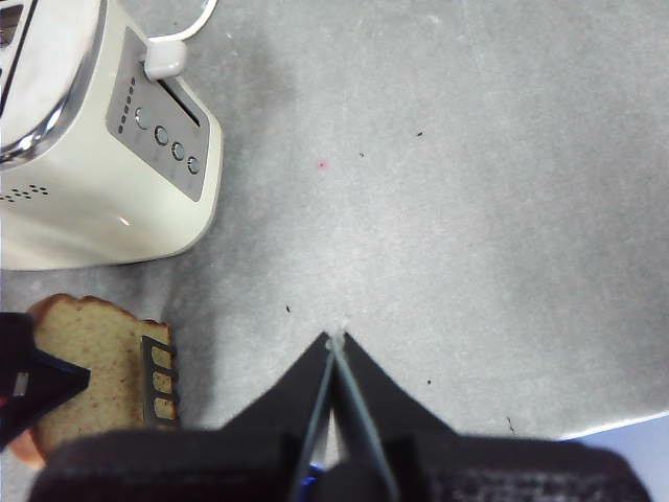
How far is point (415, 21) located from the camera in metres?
0.442

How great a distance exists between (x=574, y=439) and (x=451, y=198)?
0.186m

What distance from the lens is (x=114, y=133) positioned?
292 millimetres

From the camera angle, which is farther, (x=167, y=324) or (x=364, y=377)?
(x=167, y=324)

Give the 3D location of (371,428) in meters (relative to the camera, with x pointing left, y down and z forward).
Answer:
(-0.005, 0.031, 0.082)

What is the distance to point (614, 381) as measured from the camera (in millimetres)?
300

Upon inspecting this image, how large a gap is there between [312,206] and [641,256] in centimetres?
24.6

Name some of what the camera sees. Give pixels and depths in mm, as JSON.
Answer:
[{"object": "toaster", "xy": [73, 199], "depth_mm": 301}]

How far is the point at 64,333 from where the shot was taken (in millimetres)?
276

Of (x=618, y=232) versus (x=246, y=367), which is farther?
(x=246, y=367)

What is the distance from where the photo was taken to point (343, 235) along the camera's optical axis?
0.385 meters

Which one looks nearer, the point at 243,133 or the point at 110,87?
the point at 110,87

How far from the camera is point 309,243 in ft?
1.280

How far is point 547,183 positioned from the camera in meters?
0.355

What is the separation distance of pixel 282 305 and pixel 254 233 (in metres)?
0.072

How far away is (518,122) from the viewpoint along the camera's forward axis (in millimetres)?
379

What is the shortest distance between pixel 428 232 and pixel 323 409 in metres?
0.278

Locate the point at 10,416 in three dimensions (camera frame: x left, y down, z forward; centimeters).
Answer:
(15.8, 8.0, 22.5)
